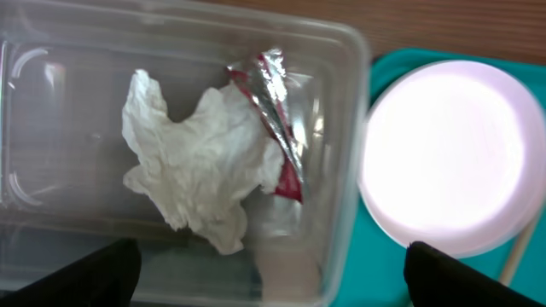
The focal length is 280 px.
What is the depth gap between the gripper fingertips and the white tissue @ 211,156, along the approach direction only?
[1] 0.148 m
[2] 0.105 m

[1]

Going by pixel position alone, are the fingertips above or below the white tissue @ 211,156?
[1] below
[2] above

[1]

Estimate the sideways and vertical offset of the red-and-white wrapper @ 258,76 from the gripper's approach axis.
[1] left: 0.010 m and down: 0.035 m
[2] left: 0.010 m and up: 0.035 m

[2]

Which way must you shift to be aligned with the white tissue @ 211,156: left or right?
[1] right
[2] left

[2]

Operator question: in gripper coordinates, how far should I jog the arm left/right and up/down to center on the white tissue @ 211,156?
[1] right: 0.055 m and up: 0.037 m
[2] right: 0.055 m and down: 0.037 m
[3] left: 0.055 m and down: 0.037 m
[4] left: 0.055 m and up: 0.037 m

[3]

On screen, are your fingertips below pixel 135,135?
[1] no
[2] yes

[2]

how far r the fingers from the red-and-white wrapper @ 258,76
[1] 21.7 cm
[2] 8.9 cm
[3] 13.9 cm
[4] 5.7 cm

[3]

